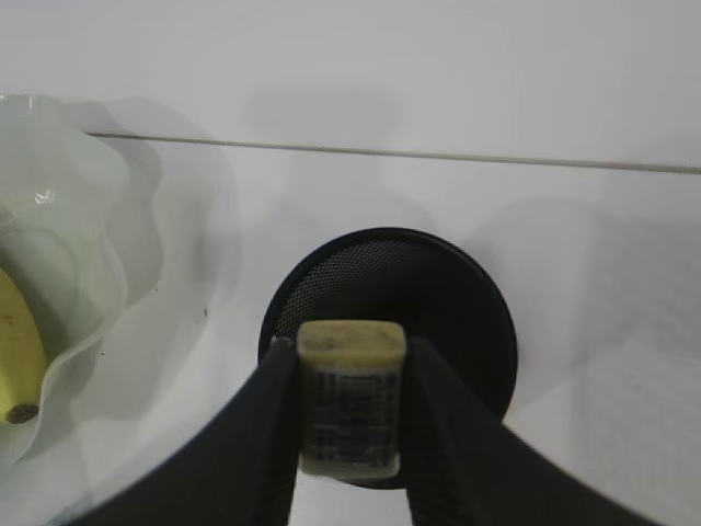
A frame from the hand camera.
How far away from the viewer does point column 18, row 286 sit? (in inches) Return JSON.
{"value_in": 13}
What's the z-distance of the eraser @ column 351, row 399 from the camera? (in inches) Return JSON.
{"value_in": 4}
how far is the eraser @ column 351, row 399 from point column 651, row 327 in real life
(in inches) Return JSON.
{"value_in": 8}
Could you figure out which of point column 18, row 415 and point column 209, row 274 is farther away? Return JSON.
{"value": "point column 209, row 274"}
distance from point column 576, row 502 to point column 18, row 415? (in inches) Return JSON.
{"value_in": 10}
